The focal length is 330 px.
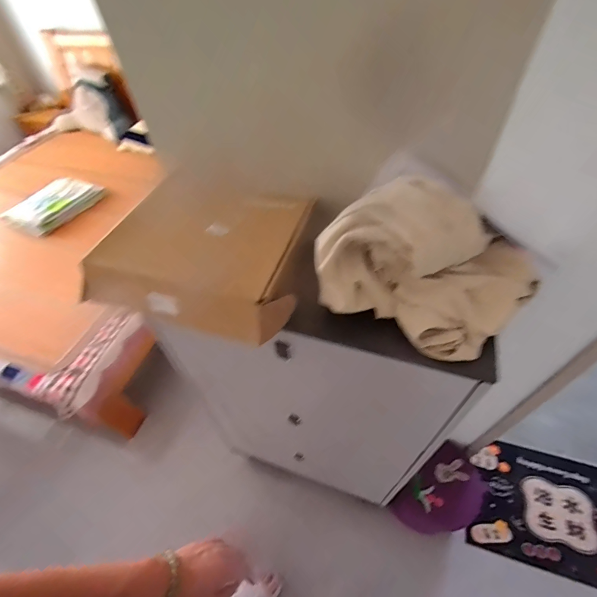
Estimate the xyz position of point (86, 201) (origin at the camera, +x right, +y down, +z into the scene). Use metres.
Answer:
(-1.219, -0.556, 1.901)

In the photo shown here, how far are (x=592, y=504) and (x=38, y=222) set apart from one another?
9.369ft

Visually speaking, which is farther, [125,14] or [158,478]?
[158,478]

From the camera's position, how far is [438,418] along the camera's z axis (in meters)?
1.30

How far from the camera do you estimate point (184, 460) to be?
1.60 m

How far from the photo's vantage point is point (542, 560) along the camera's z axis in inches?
49.22

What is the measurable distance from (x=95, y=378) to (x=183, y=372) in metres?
0.35

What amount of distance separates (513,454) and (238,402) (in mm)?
1227

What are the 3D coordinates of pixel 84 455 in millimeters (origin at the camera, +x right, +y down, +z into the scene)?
(-986, 722, 1525)

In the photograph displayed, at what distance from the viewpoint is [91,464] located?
4.988 feet

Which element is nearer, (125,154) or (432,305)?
(432,305)

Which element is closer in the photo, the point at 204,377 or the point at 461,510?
the point at 461,510

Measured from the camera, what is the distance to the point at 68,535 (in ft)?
4.73

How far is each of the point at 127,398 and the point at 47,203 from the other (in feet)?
3.87

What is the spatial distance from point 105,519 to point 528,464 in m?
1.87

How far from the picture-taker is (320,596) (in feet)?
4.37

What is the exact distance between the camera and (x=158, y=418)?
1568 mm

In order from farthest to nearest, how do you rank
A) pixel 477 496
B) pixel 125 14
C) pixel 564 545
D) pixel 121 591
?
1. pixel 564 545
2. pixel 477 496
3. pixel 125 14
4. pixel 121 591

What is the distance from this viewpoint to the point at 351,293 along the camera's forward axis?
1.573 ft

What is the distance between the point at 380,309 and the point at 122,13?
0.68m

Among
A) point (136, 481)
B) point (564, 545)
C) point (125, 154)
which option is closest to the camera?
point (564, 545)

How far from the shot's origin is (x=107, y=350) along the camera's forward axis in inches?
52.59

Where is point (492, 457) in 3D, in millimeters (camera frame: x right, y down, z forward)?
(837, 685, 1428)
